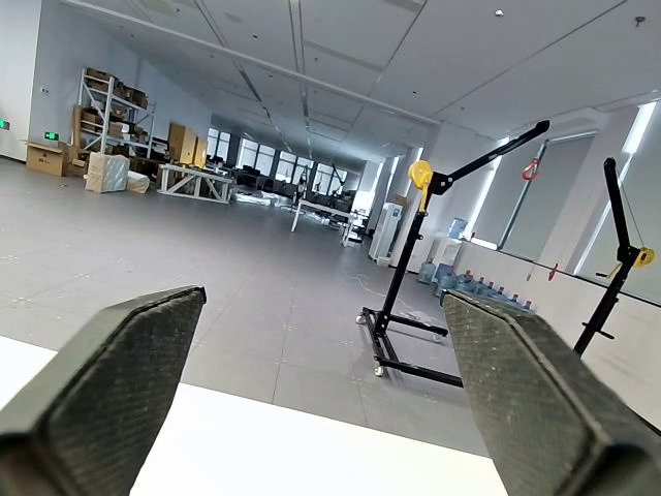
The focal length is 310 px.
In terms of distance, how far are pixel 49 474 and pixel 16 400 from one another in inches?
0.55

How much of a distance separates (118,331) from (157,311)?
12 mm

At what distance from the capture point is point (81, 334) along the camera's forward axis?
0.07 metres

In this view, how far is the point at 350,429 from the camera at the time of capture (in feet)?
1.42

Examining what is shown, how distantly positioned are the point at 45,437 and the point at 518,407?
8.6 cm

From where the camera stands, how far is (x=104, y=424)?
61 millimetres

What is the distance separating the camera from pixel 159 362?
0.08 m

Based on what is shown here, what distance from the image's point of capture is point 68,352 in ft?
0.20

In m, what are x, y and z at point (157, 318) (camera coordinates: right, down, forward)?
(-0.041, 0.011, 0.074)

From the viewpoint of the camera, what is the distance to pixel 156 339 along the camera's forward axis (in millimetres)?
75

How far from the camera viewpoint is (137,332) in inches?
2.65

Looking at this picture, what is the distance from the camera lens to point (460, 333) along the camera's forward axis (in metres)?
0.09

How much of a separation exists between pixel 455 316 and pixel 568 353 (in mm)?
33

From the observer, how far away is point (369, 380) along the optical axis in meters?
1.88

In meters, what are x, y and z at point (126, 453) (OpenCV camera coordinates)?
(-0.044, 0.039, 0.067)

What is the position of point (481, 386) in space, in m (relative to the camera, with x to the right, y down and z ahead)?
(0.038, 0.029, 0.078)
